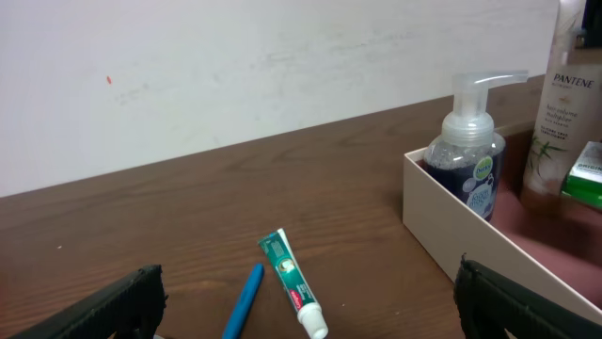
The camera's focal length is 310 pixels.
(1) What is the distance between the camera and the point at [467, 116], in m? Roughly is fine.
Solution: 0.26 m.
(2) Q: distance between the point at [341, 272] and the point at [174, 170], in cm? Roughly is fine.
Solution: 39 cm.
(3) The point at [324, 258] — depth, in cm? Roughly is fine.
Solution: 33 cm.
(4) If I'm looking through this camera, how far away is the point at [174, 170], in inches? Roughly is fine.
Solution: 22 in.
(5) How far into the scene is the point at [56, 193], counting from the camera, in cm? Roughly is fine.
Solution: 56 cm.
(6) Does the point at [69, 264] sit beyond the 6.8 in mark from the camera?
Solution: Yes.
